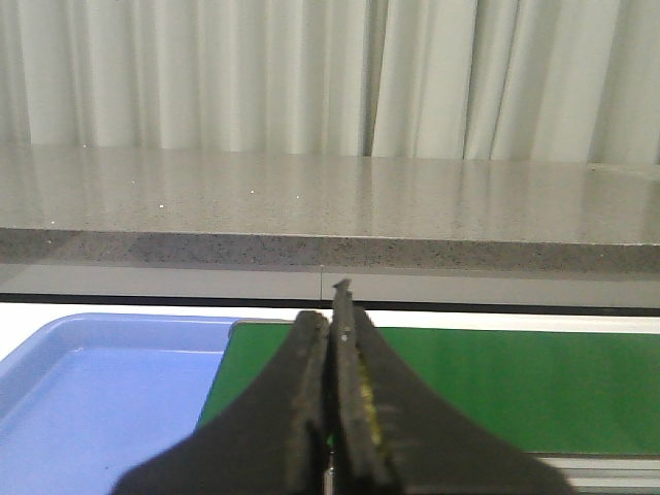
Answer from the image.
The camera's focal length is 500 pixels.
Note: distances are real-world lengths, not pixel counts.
The Euclidean distance from the spot at x=524, y=264 to the spot at x=19, y=125 measures 1054 mm.
The spot at x=51, y=466 and the spot at x=65, y=382 sit about 109 mm from each other.
The estimated depth of the spot at x=19, y=125 from the camera is 1091 mm.
In this image, the depth of the spot at x=308, y=331 is roughly 104 mm.
Measured from the camera, the spot at x=454, y=265 is 599 mm away.
